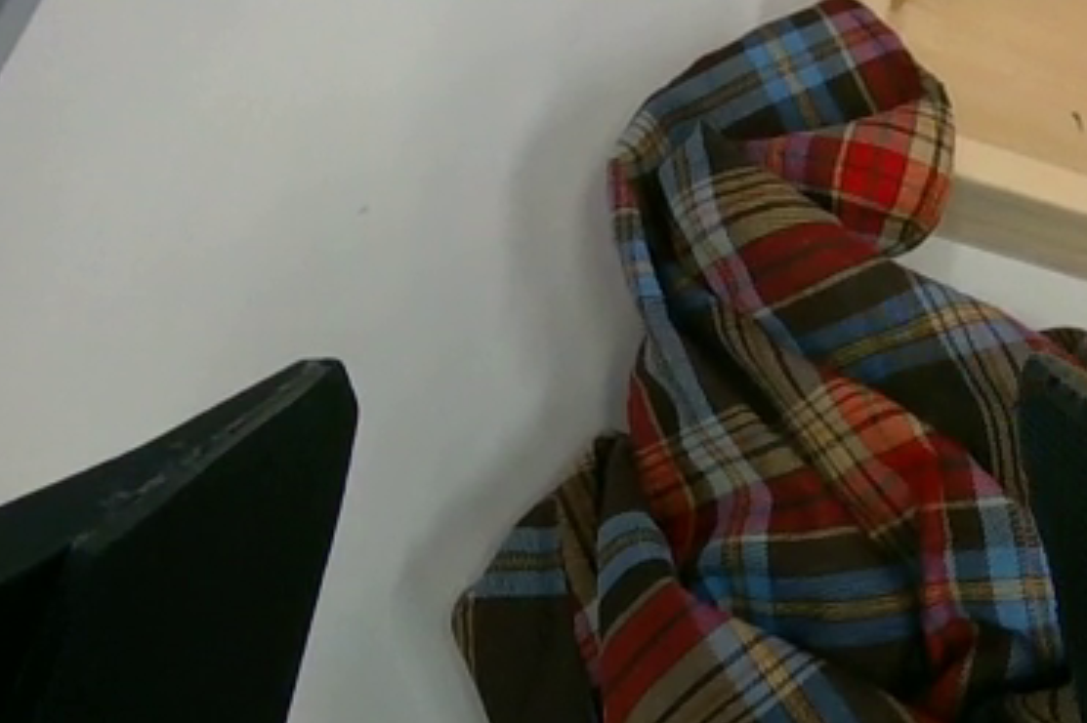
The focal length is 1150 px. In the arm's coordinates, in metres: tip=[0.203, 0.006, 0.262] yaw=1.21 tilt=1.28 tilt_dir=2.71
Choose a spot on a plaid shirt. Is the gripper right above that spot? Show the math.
Plaid shirt: at (763, 648)
Where the gripper would land: (530, 571)
Offset right in the picture ≈ 0.054 m
Offset up in the picture ≈ -0.024 m
Picture right, in the arm's axes = (cos(yaw), sin(yaw)) = (cos(1.21), sin(1.21)) = (0.353, 0.936)
Picture up, in the arm's axes = (-sin(yaw), cos(yaw)) = (-0.936, 0.353)
Move = offset right × picture right + offset up × picture up = 0.054 × (0.353, 0.936) + (-0.024) × (-0.936, 0.353) = (0.042, 0.042) m
Goal = tip + move = (0.203, 0.006) + (0.042, 0.042) = (0.245, 0.048) m
Distance to move = √(0.042² + 0.042²) = 0.059 m
Lined up (within 0.02 m)? 0.059 ≥ 0.02, so no
